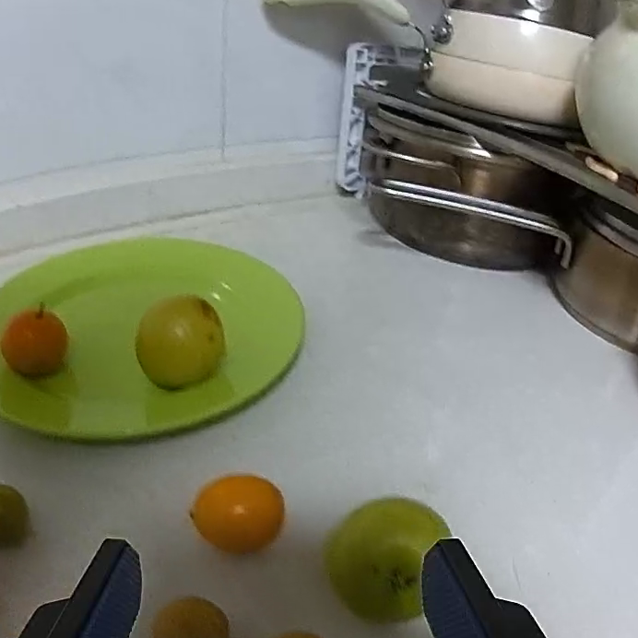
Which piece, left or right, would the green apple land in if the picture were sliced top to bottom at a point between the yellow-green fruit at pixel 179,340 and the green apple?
right
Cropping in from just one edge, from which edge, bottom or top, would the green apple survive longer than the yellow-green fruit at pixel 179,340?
top
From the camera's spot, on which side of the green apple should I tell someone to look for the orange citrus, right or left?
left
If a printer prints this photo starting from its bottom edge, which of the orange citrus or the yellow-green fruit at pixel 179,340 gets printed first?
the orange citrus
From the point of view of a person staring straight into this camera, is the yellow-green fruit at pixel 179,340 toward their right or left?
right
